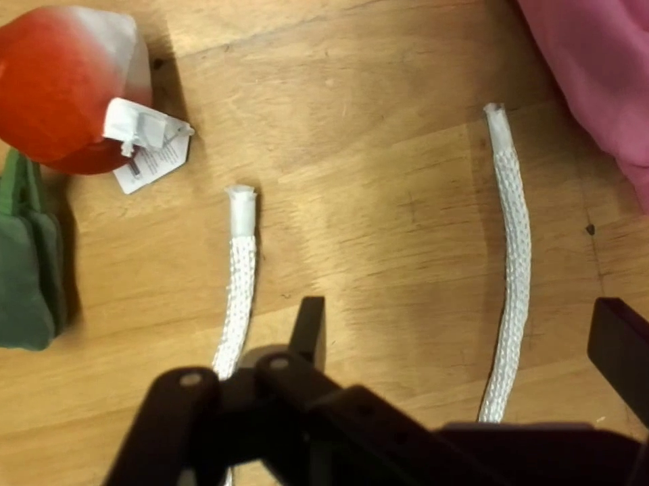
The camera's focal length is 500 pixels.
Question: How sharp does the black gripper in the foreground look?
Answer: The black gripper in the foreground looks somewhat blurry and dark.

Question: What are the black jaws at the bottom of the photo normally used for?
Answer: Gripping and picking up objects

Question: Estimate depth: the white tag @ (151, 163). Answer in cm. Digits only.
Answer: 29.4

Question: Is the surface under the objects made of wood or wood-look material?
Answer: Yes, it is

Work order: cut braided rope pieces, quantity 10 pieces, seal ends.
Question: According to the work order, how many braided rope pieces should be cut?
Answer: 10 pieces

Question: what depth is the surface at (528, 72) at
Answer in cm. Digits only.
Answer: 26.7

